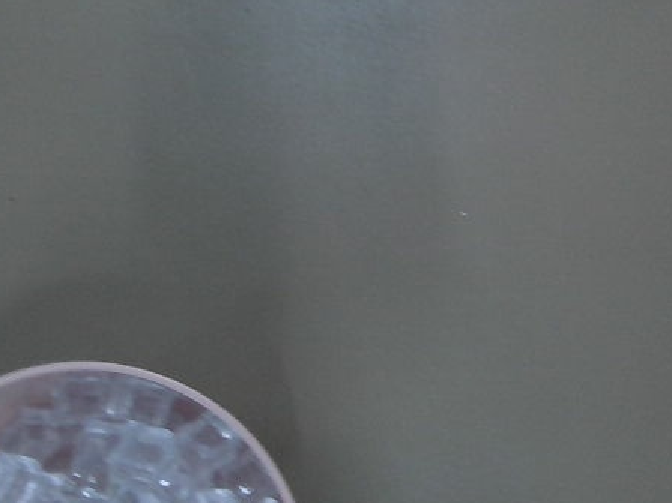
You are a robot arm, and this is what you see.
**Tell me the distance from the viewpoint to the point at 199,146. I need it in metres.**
about 0.399m

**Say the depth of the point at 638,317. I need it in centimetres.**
about 39.0cm

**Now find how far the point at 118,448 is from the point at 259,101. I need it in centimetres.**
about 20.4cm

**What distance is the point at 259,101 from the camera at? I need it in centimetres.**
about 40.1cm

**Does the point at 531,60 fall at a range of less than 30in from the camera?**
yes

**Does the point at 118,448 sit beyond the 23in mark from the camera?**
no

